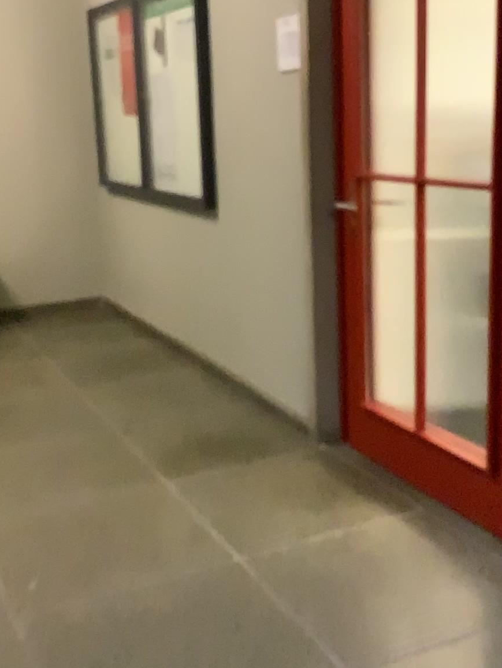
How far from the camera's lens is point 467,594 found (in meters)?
2.65

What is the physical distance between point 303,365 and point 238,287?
687 mm

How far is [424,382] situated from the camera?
406 cm

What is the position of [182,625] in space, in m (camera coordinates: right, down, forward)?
(-0.19, 0.80, 2.57)

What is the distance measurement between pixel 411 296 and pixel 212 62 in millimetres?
1988

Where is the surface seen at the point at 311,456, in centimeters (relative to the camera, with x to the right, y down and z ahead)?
(25, 49, 375)

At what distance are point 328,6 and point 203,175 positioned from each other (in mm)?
1439

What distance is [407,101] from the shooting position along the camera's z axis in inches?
119

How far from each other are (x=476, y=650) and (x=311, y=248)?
181cm

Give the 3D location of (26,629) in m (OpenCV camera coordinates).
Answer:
(-0.62, 0.81, 2.58)

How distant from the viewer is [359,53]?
3.35 m

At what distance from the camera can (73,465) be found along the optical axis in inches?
147

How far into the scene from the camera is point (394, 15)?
306cm

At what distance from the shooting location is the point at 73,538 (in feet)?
10.2

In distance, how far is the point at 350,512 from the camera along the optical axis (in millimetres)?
3212

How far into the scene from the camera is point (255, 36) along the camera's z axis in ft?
13.0

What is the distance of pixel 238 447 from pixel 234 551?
0.93 meters
